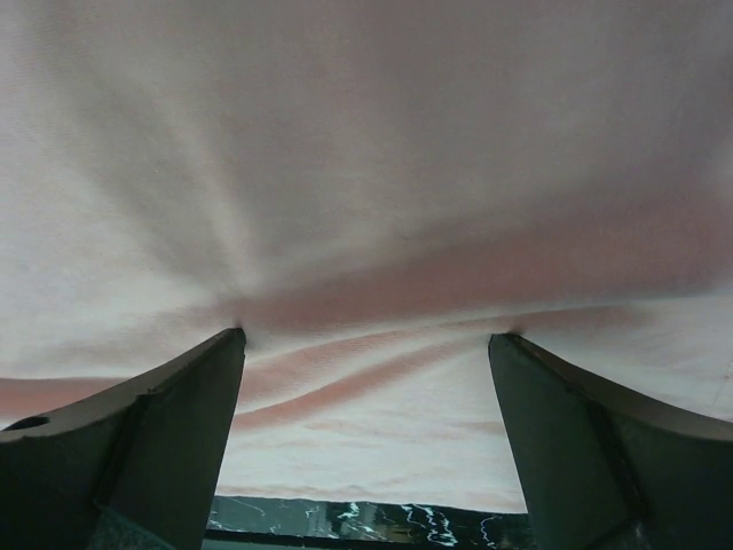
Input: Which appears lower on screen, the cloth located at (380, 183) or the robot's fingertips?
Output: the robot's fingertips
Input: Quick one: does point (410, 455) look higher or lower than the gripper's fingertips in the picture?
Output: lower
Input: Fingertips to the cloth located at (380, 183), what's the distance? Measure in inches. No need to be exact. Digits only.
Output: 2
